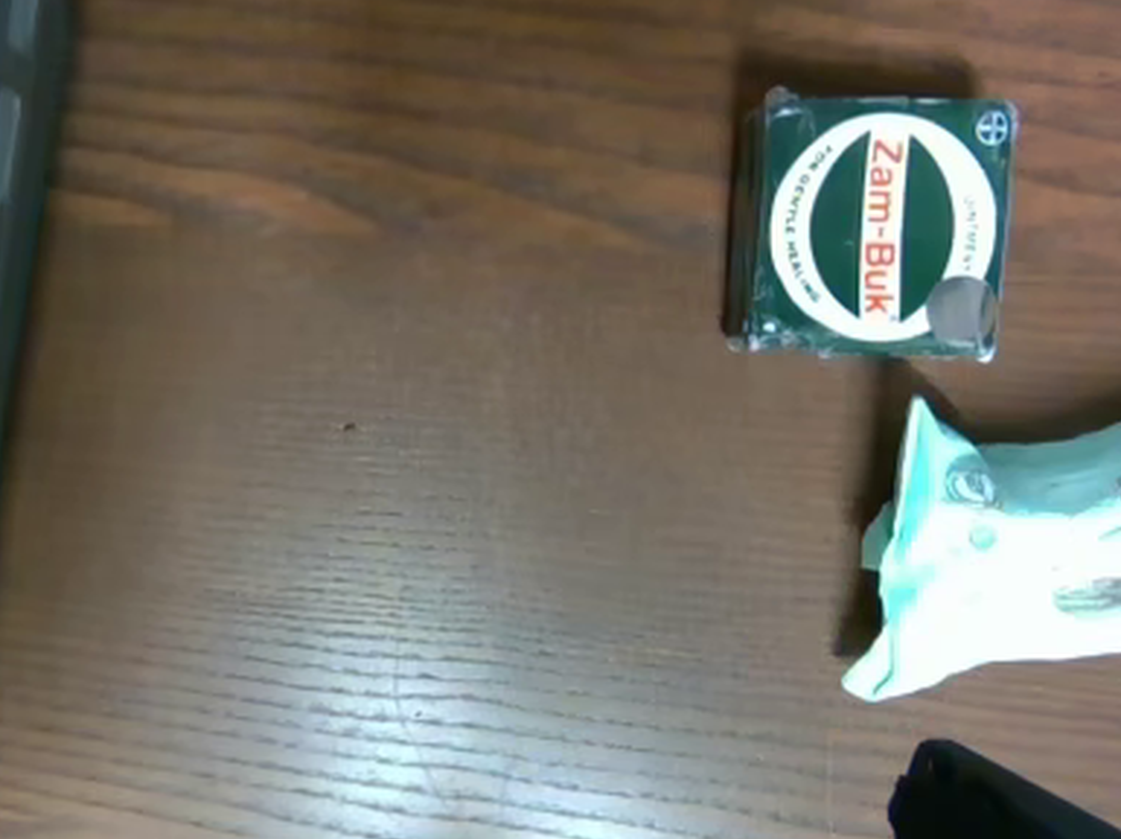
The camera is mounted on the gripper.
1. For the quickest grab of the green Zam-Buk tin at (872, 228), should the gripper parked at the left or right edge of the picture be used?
right
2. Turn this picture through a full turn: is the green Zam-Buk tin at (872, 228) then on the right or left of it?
right
